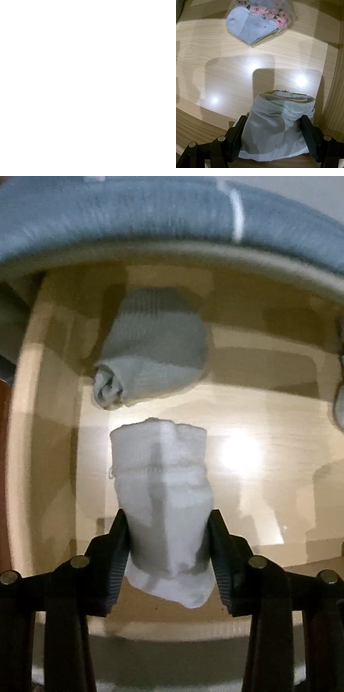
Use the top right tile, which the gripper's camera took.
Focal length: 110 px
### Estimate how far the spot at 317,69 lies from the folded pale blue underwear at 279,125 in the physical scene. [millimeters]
Close to 86 mm.

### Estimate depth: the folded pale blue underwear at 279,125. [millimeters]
Depth: 95 mm.

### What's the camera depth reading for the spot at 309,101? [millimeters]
Depth: 112 mm.

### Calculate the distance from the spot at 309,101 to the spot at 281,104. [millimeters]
Approximately 38 mm.

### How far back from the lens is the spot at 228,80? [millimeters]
About 136 mm from the camera.

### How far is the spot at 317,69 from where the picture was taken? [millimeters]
It's 124 mm away.

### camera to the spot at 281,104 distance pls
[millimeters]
Roughly 99 mm.

